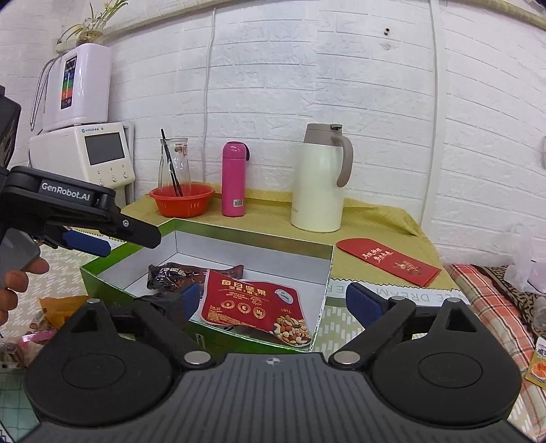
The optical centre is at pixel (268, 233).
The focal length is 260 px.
**Hey, could you tell me where the pink bottle sits relative to the gripper camera? Give me x, y, z in cm, with the axes defined as x right, y down, z forward.**
[-9.8, -17.1, 63.0]

